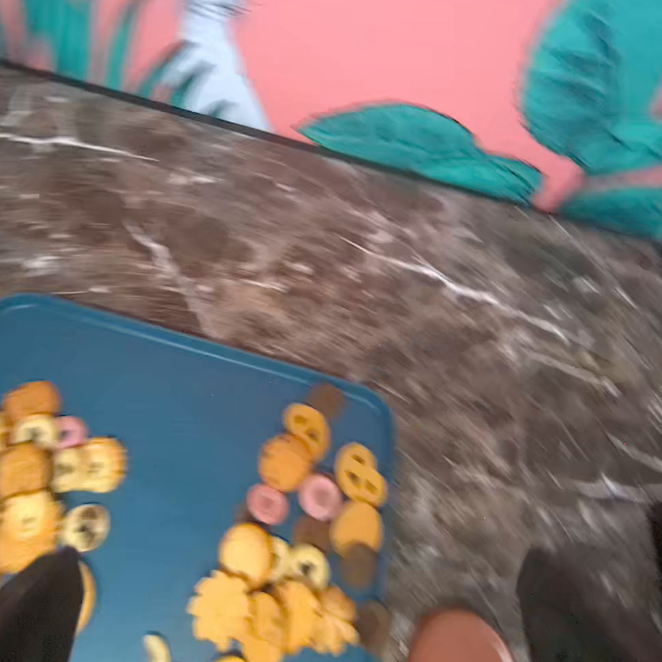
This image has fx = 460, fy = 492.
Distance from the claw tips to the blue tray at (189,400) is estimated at 12.6 in.
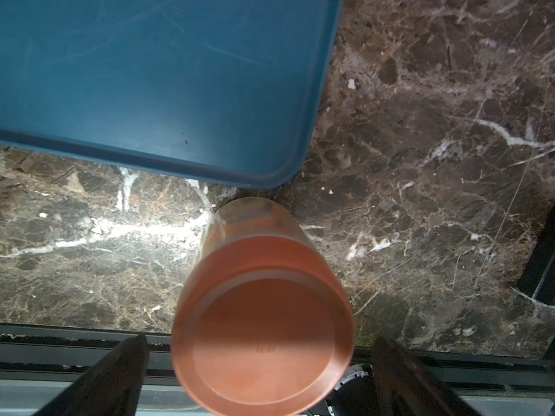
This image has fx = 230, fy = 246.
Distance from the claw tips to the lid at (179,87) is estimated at 6.2 in.
